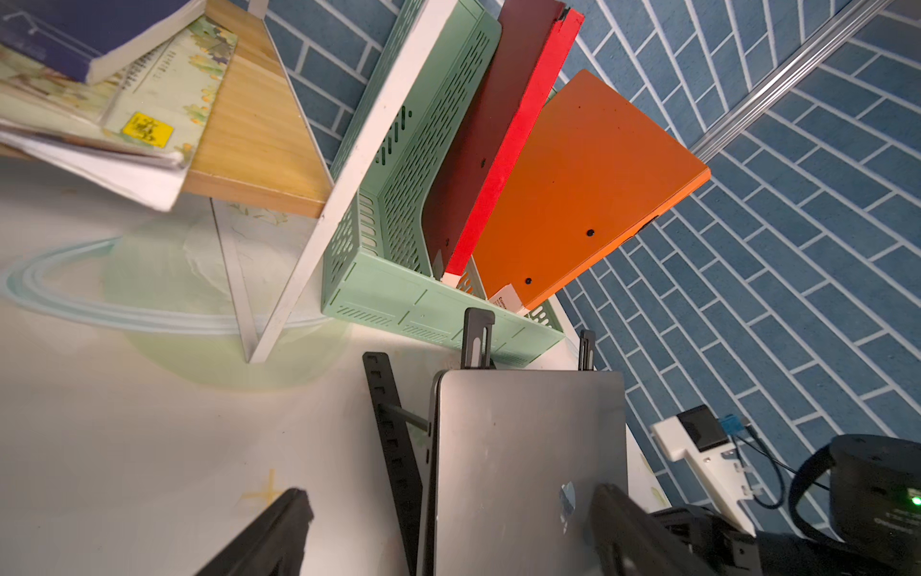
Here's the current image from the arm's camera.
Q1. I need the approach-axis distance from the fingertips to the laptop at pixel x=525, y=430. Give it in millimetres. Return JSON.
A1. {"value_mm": 117}

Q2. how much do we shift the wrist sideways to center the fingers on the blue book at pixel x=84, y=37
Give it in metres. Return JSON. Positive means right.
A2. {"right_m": -0.13}

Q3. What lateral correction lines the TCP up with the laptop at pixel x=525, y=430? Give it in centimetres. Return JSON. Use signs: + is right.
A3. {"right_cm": 6}

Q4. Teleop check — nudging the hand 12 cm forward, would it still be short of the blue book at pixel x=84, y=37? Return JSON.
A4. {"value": false}

